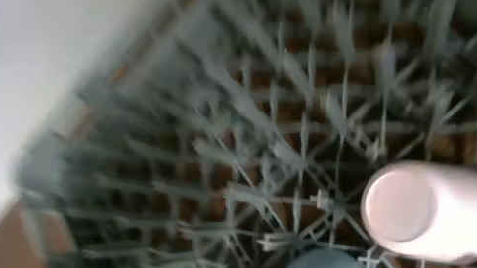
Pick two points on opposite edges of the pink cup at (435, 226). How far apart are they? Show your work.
True span: about 6.3 cm
Endpoints: (431, 261), (443, 165)
Span in the image = sqrt((443 - 431)^2 + (261 - 165)^2) = 97 px
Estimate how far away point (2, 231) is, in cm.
52.8
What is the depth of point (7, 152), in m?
0.47
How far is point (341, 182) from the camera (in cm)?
29.9
